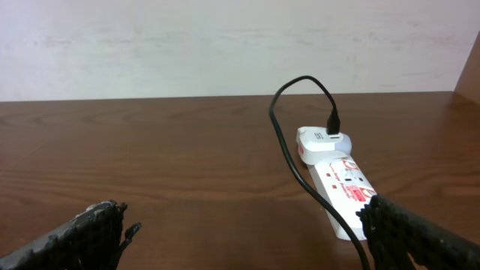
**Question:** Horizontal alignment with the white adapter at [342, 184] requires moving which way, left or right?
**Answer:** right

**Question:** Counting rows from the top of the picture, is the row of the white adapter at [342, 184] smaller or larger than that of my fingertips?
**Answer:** smaller

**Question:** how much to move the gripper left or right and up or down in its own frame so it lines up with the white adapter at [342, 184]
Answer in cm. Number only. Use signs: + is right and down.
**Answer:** (12.9, 11.2)

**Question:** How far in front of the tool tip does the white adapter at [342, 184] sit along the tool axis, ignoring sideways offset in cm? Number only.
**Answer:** 17.7

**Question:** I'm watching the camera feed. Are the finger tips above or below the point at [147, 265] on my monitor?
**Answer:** above

